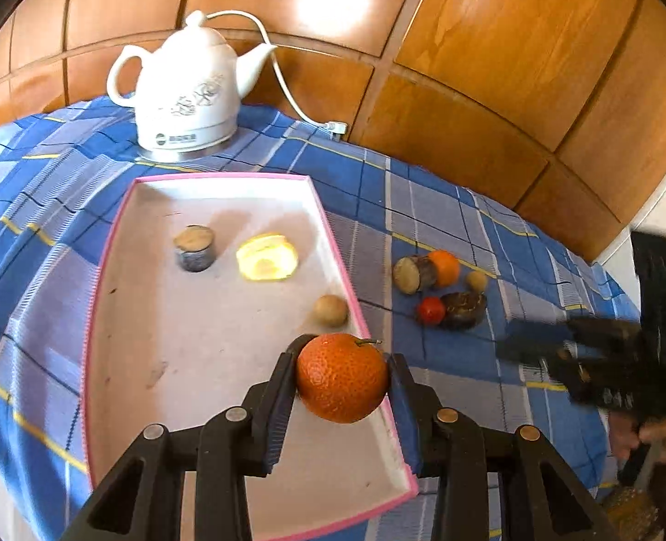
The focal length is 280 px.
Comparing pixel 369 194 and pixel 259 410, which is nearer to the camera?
pixel 259 410

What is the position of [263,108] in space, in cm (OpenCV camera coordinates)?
(-12.8, -30.1, 45.1)

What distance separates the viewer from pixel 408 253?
0.316 m

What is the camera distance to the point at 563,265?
47.3cm

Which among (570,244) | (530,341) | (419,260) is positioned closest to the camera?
(530,341)

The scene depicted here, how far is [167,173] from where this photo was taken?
0.952 ft

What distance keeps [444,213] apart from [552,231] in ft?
1.324

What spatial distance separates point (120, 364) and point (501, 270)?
0.454 meters

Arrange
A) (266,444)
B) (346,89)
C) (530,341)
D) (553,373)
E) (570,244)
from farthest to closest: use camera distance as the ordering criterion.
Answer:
(570,244), (346,89), (530,341), (553,373), (266,444)

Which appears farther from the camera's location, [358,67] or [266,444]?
[358,67]

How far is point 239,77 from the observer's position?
0.287 m

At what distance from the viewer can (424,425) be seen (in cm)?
7.2

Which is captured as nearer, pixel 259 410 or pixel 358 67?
pixel 259 410

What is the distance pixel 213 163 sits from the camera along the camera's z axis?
322 mm

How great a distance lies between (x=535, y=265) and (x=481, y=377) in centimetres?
30.7

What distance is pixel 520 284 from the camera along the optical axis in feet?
1.170

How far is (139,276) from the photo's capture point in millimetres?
195

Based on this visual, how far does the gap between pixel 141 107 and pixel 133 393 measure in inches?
12.86

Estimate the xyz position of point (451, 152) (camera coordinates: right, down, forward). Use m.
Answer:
(0.224, -0.229, 0.473)

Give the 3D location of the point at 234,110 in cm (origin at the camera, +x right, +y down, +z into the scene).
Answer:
(-13.4, -21.9, 32.4)

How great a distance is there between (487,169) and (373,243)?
0.362m

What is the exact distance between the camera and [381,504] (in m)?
0.121

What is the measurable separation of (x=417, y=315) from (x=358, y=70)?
0.403 m
